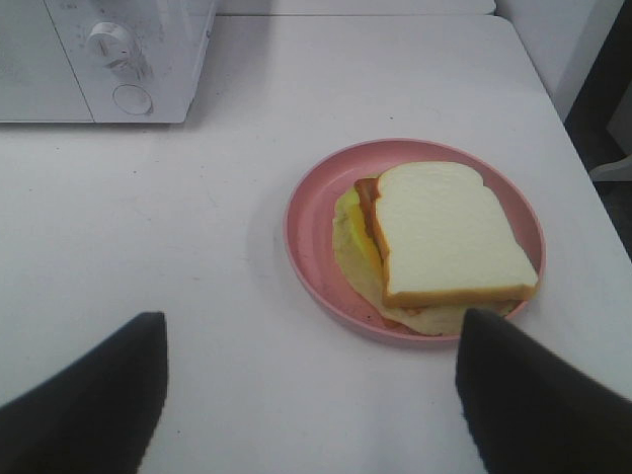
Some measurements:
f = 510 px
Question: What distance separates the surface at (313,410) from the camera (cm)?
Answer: Roughly 35.3 cm from the viewpoint.

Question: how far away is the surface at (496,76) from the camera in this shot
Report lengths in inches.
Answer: It's roughly 23.6 in from the lens.

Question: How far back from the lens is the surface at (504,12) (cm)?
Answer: The surface at (504,12) sits about 69.7 cm away.

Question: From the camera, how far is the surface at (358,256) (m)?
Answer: I'd say 0.403 m.

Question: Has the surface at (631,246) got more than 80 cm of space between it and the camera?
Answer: yes

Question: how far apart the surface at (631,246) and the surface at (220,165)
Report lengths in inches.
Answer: Roughly 46.6 in in a straight line.

